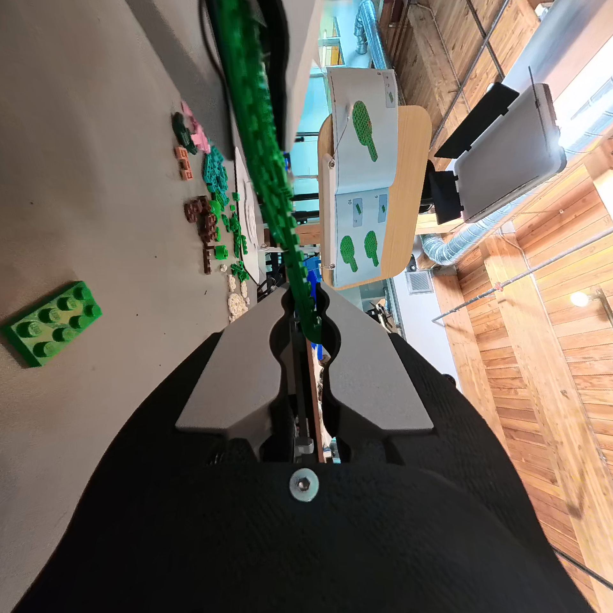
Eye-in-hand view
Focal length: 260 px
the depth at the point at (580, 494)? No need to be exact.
2.31 meters

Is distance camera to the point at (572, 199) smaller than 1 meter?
no

